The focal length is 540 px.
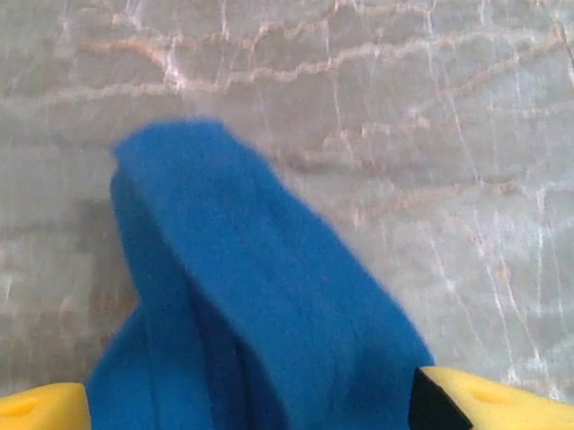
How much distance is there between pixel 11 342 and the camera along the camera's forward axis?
10.2 centimetres

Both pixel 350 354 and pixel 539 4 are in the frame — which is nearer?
pixel 350 354

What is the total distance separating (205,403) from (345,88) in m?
0.073

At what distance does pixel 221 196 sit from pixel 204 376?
0.036 meters

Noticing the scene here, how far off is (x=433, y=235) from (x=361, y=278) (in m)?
0.021

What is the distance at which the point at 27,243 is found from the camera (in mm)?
103

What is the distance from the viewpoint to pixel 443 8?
0.126 meters

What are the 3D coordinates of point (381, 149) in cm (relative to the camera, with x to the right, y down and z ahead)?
(2.1, -1.5, 12.2)

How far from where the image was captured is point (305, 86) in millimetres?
118

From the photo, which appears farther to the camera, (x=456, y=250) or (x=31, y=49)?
(x=456, y=250)

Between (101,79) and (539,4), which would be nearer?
(101,79)

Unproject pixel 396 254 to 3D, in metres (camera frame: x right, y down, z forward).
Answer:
(0.024, 0.009, 0.122)

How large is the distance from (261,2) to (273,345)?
0.240ft

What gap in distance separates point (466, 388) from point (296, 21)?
0.081m

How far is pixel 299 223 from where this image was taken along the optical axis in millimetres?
114

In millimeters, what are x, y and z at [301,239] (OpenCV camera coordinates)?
(3, 5, 113)

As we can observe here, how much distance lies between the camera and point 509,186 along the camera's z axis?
0.130 m

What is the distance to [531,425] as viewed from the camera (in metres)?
0.074

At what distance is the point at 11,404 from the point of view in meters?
0.078

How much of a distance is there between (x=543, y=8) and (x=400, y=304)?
80mm

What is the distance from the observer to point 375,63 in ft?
0.400
